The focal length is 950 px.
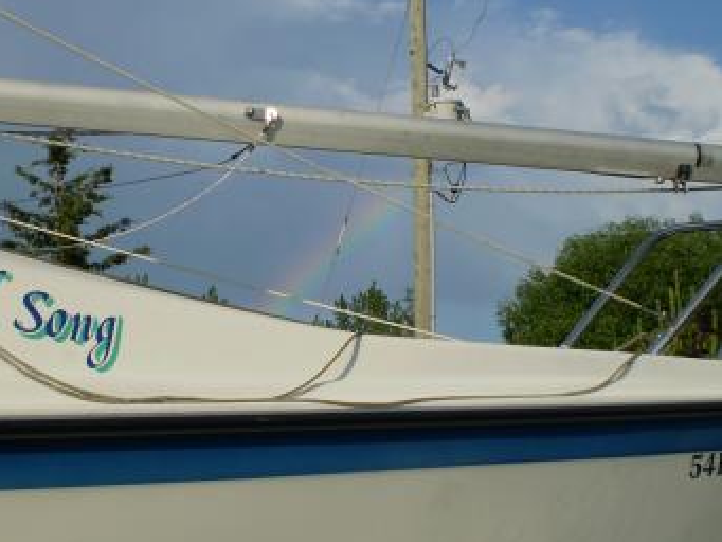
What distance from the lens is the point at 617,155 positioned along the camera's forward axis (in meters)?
4.61

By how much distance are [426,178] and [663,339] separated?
21.9 ft

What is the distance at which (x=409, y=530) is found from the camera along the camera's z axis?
267 centimetres

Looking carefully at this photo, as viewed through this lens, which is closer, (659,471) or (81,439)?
(81,439)

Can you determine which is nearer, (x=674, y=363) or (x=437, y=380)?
(x=437, y=380)

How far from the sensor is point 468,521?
2.79 meters

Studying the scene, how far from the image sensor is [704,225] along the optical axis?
5.07m

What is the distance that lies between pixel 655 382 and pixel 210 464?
70.4 inches

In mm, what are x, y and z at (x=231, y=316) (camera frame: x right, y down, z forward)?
(-371, 130, 2728)

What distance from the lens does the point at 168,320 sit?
2612 mm

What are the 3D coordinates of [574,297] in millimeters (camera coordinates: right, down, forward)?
(5523, 672, 25122)

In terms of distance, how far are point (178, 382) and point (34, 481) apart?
0.50m

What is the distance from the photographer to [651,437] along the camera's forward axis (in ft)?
10.6

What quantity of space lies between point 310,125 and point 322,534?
203cm

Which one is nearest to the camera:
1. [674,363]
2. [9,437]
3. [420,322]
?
[9,437]

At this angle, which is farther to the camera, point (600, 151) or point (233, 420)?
point (600, 151)

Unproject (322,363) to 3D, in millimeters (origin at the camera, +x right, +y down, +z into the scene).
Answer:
(-114, 272, 2839)

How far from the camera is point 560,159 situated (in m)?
4.50

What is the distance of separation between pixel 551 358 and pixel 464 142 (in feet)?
4.44

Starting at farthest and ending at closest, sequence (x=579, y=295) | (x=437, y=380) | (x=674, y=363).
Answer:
(x=579, y=295) → (x=674, y=363) → (x=437, y=380)

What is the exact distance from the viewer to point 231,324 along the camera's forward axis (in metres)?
2.71

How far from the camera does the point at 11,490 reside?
2.12m

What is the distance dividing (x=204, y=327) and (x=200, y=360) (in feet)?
0.33
